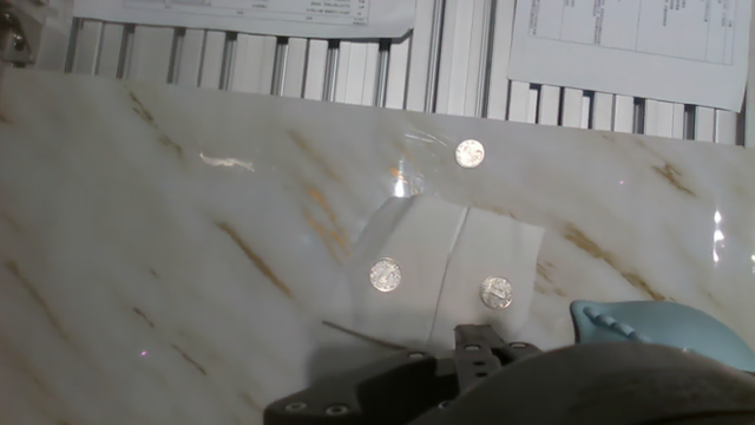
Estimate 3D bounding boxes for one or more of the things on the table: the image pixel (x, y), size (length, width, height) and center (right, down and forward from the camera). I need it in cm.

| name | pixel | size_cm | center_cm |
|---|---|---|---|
| white paper piece | [444, 252] | [14.4, 11.2, 5.3] | [4.6, 5.0, 42.4] |

